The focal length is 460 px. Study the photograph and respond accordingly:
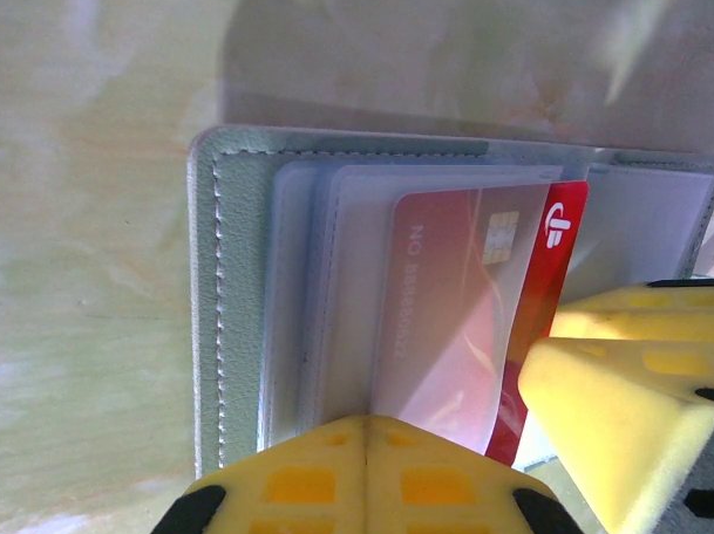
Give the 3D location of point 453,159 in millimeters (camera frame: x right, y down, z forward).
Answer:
(19, -21, 89)

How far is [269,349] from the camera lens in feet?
0.263

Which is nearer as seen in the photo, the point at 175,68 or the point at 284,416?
the point at 175,68

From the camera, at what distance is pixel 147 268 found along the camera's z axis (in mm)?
71

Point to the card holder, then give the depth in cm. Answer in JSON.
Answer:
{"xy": [238, 303], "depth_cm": 7.6}

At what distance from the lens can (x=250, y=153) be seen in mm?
70

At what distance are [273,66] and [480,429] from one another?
0.096m

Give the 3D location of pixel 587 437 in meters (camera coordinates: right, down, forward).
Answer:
(0.046, 0.034, 0.091)

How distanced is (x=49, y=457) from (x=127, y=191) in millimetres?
46

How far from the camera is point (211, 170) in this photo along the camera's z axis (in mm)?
68

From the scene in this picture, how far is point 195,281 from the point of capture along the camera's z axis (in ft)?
0.240

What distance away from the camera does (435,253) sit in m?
0.087

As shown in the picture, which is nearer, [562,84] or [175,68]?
[175,68]

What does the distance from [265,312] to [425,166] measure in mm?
37

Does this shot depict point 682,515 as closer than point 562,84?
Yes

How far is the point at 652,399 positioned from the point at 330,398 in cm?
5.7

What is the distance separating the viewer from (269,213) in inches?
2.90

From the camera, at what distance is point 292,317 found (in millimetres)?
80
